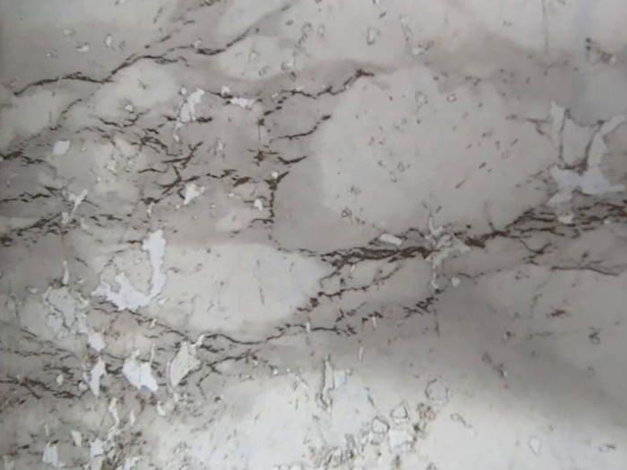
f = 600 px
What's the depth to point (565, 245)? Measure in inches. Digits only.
5.9

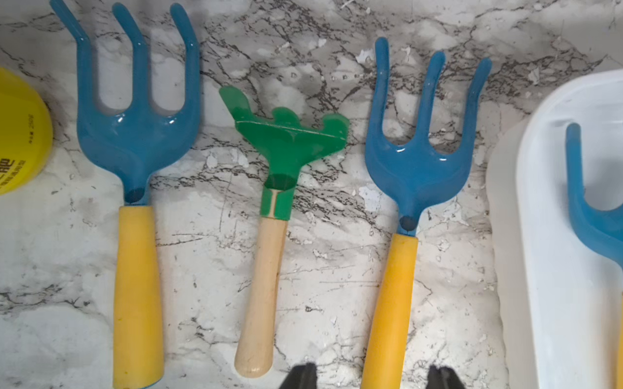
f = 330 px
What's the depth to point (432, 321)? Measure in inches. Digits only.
8.7

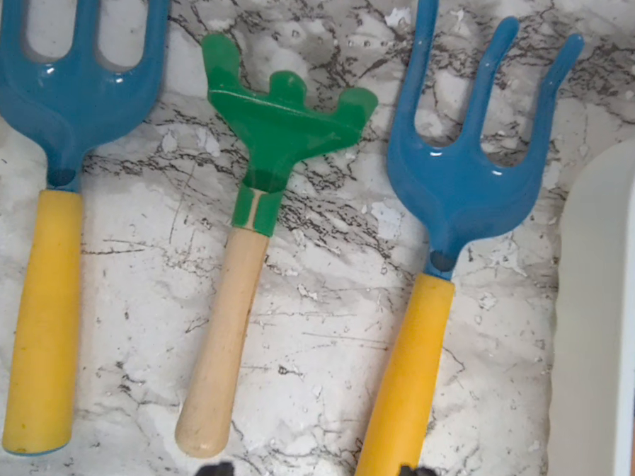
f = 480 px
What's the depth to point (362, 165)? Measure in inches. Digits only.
8.8

